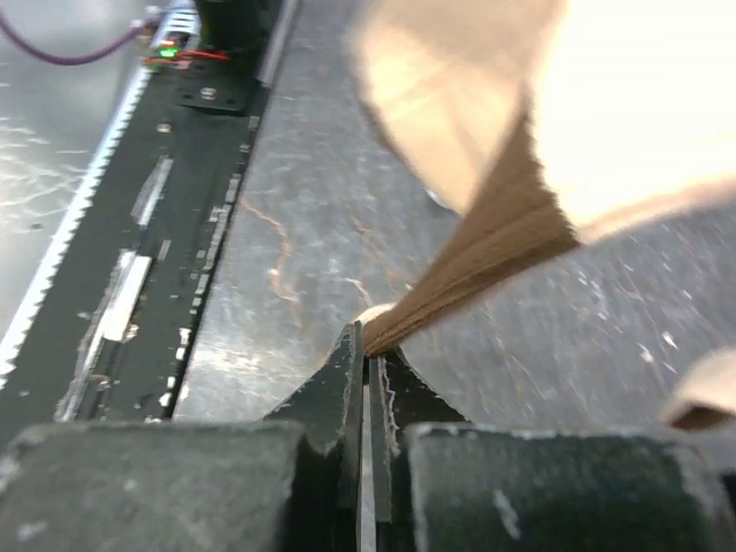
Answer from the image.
From where the camera sits, does pixel (208, 237) lie nearer than pixel (550, 408)?
Options: No | Yes
No
From where the camera sits, does pixel (499, 472) lie nearer than pixel (64, 38)?
Options: Yes | No
Yes
From where the camera sits, does pixel (413, 457) lie nearer than pixel (137, 75)?
Options: No | Yes
Yes
